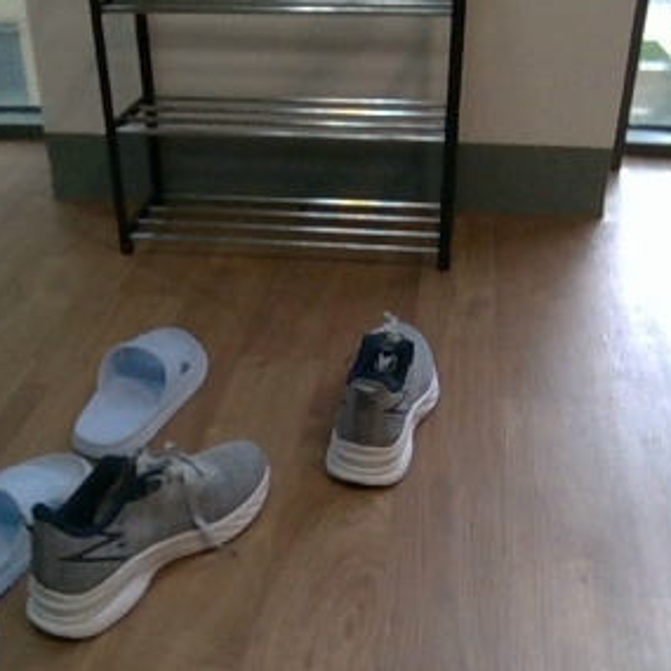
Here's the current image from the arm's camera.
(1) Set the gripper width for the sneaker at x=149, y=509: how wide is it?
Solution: 0.11 metres
